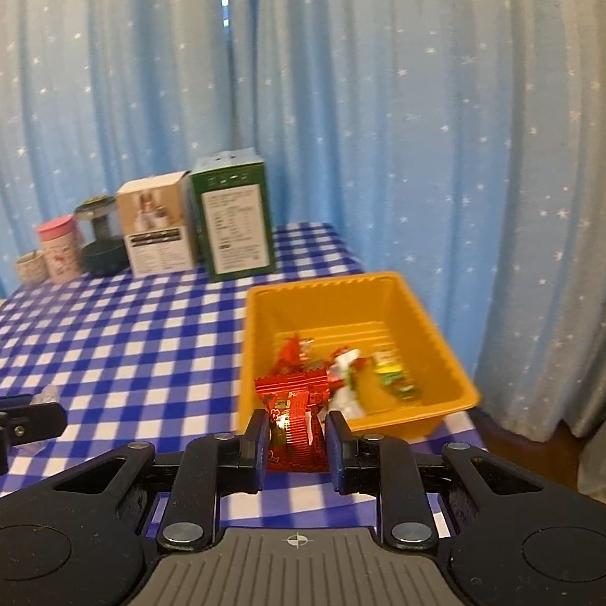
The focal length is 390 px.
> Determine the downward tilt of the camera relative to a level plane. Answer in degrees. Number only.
31
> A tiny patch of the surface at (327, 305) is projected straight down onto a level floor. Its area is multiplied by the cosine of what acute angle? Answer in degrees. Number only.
74
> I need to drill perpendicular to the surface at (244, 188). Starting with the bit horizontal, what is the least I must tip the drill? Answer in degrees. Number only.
3
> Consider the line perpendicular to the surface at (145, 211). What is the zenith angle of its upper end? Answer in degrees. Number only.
87
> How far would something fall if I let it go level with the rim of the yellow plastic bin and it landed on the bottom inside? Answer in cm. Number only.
6.6
